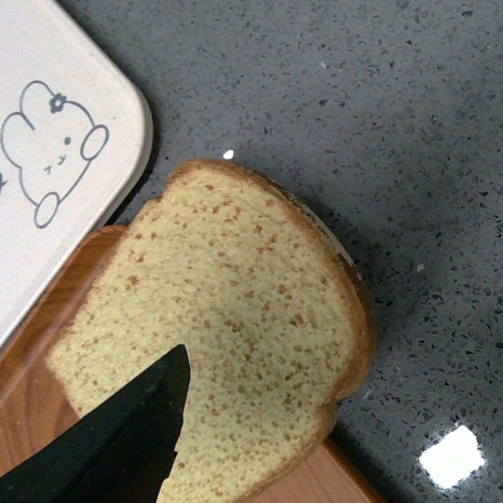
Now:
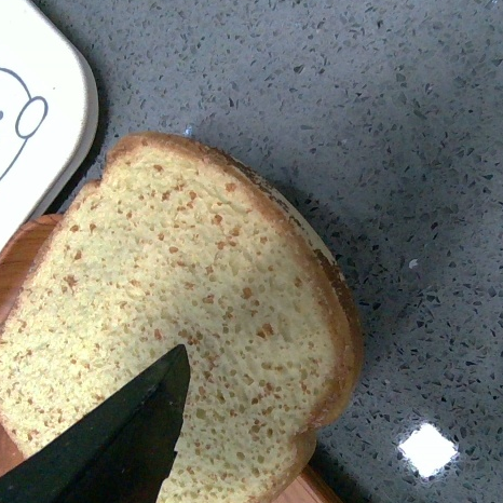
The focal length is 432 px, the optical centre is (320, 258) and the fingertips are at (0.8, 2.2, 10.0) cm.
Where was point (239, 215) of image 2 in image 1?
[276, 225]
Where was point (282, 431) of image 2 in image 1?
[309, 402]
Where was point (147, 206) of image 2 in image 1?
[200, 218]
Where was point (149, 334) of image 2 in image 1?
[200, 324]
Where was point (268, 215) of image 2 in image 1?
[299, 225]
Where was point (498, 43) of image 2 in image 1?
[492, 81]
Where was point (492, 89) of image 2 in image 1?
[487, 119]
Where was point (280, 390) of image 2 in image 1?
[308, 368]
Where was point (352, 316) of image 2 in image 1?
[368, 308]
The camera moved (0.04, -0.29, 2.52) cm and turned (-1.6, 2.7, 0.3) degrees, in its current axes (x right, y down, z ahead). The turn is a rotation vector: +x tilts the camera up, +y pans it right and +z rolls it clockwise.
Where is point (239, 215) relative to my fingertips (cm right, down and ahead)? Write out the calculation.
In image 1: (276, 225)
Lens distortion: small, but there's too little parallax to triangulate reliably
Depth ≈ 11.2 cm
Right of the camera = (x − centre x) × depth ÷ focal length = (239 − 320) × 11.2 ÷ 432 = -2.1 cm
Down from the camera = (y − centre y) × depth ÷ focal length = (215 − 258) × 11.2 ÷ 432 = -1.1 cm
From the fingertips = (right, down, depth) − fingertips = (-2.1, -1.1, 11.2) − (0.8, 2.2, 10.0) = (-2.9, -3.3, 1.2) cm
Is that point where the fingertips would close? no
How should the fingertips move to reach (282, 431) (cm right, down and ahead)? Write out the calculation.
In image 1: (309, 402)
Lens distortion: small
Corrected for the turn = (309, 402) rotated by (1.6, -2.7, -0.3) degrees = (289, 389)
Disparity in y = 389 − 431 = -42 px
Pixels from centre = 389 − 258 = 131 px
Depth = (focal length × move down − pixels from centre × move ahead) ÷ disparity = (432 × (-0.29) − 131 × 2.52) ÷ (-42) = (-125.28 − 330.12) ÷ (-42) = -455.4 ÷ (-42) = 10.8 cm
Right of the camera = (x − centre x) × depth ÷ focal length = (282 − 320) × 10.8 ÷ 432 = -1.0 cm
Down from the camera = (y − centre y) × depth ÷ focal length = (431 − 258) × 10.8 ÷ 432 = 4.3 cm
From the fingertips = (right, down, depth) − fingertips = (-1.0, 4.3, 10.8) − (0.8, 2.2, 10.0) = (-1.8, 2.1, 0.8) cm
Is that point where the fingertips would close? no
